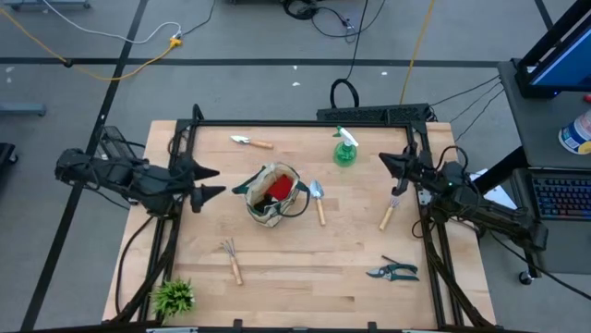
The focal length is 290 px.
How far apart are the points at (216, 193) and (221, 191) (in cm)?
1.4
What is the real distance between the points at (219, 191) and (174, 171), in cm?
12.6
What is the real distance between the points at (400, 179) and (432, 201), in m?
0.179
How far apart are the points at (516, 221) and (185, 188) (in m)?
0.882
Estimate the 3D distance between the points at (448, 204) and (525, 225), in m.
0.193
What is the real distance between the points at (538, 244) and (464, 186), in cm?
24.3
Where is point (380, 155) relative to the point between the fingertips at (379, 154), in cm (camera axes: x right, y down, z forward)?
0.4, 0.6, -0.5
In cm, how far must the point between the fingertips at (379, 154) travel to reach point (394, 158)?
4.7
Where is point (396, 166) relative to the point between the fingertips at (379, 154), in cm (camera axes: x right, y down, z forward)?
4.4, 3.5, -2.0
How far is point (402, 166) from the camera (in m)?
0.822
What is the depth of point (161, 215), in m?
0.918
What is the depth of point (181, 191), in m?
0.755
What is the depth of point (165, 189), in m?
0.730
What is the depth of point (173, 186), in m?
0.737
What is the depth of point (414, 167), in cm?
82.8
